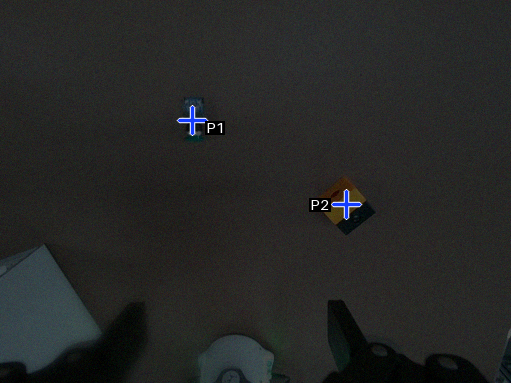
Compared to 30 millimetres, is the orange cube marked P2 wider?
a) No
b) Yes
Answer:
b) Yes
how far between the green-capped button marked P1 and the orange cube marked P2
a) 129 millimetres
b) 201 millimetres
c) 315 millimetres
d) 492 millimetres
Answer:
c) 315 millimetres
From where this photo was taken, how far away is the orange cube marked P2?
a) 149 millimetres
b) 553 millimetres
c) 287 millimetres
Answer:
b) 553 millimetres
